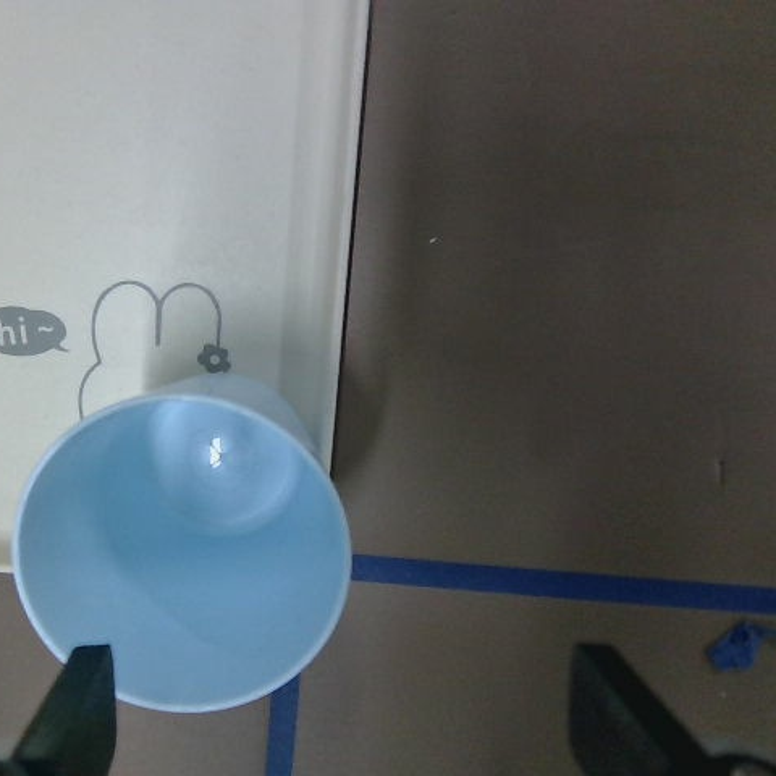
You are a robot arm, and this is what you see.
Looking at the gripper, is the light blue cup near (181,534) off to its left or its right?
left

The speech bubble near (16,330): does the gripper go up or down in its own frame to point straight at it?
up

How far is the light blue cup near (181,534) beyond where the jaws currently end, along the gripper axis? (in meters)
0.080 meters

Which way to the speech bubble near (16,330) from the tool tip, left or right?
left

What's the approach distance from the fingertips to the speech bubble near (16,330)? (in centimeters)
9.1 centimeters

